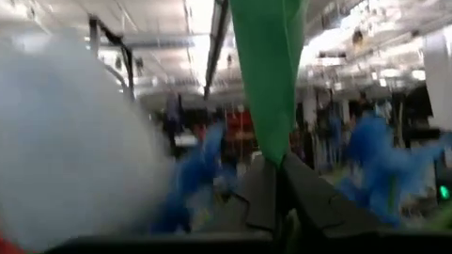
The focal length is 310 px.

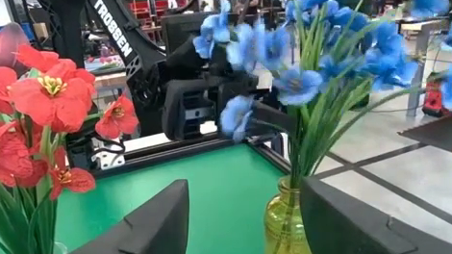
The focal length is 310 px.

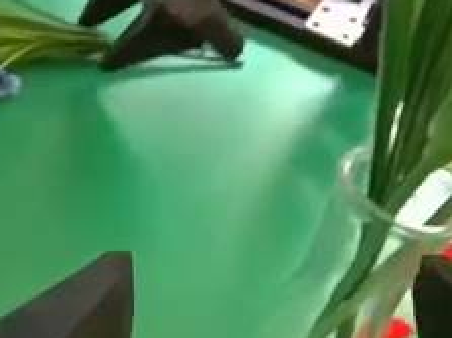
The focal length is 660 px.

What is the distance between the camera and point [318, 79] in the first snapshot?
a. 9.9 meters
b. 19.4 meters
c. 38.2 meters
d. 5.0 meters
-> d
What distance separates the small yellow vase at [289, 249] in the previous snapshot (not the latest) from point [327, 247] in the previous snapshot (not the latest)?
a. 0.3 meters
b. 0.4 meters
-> a
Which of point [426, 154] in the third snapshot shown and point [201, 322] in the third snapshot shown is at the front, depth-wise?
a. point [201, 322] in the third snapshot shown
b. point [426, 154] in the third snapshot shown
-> b
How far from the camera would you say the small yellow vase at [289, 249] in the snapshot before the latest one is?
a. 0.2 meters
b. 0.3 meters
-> b
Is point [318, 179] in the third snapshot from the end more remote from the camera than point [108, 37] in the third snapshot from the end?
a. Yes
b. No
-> b
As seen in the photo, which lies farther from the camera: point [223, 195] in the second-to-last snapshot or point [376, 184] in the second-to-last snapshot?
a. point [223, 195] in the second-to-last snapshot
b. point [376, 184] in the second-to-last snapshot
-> b
